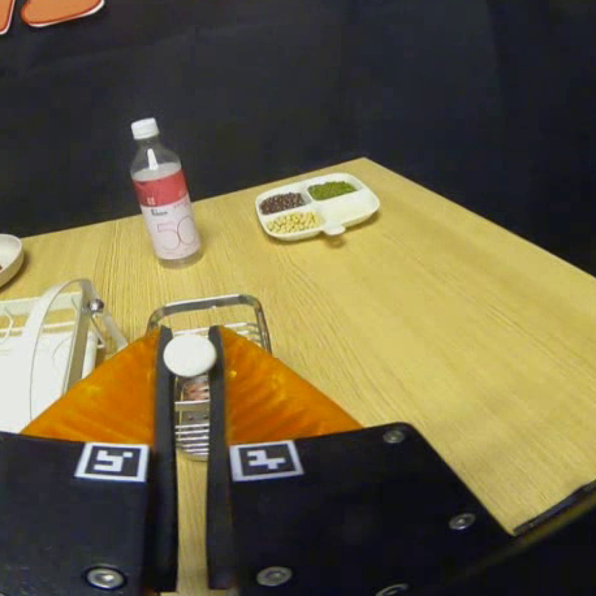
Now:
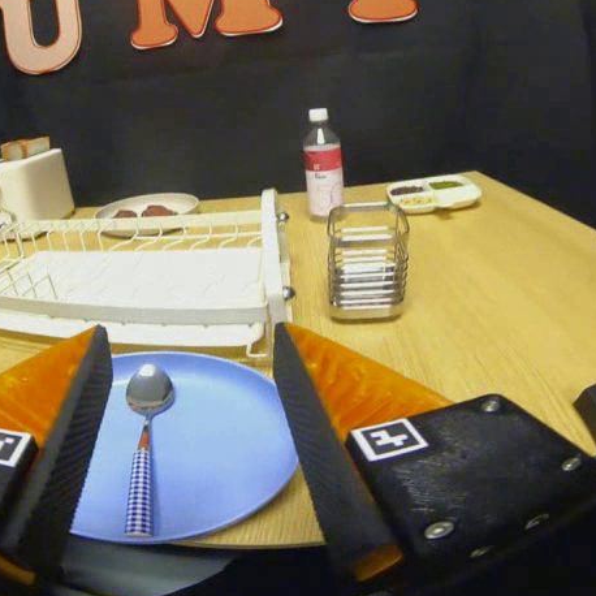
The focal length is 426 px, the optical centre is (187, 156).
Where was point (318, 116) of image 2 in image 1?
[145, 131]
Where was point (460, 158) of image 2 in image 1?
[341, 142]
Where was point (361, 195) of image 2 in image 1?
[223, 209]
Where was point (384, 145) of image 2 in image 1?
[243, 139]
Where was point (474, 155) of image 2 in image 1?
[358, 136]
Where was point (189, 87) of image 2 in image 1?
[2, 96]
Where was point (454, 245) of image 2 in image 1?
[351, 291]
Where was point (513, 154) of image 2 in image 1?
[405, 130]
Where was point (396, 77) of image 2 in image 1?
[252, 56]
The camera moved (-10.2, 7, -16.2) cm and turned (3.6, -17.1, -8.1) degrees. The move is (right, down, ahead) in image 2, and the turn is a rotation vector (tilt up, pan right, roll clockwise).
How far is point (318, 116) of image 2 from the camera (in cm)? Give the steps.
In image 1: (145, 131)
Lens distortion: too large to triangulate
Depth ≈ 61.4 cm
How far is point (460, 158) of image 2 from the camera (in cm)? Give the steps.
In image 1: (341, 142)
Lens distortion: too large to triangulate
Depth ≈ 80.7 cm
